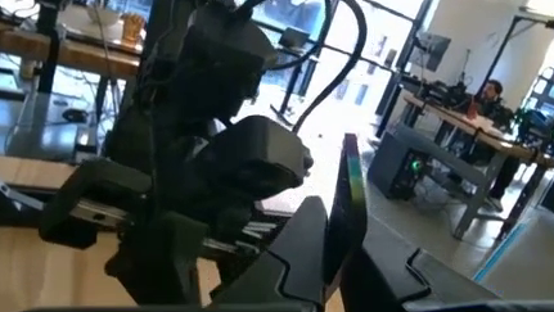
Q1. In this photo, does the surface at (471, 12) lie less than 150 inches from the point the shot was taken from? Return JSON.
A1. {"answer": false}

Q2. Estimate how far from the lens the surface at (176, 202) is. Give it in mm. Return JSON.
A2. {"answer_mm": 260}

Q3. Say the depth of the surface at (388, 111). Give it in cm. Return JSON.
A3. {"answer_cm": 478.2}

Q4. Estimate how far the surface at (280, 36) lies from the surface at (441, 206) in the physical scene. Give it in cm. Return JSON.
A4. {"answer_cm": 243.3}

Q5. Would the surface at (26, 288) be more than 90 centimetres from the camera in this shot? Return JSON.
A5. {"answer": false}

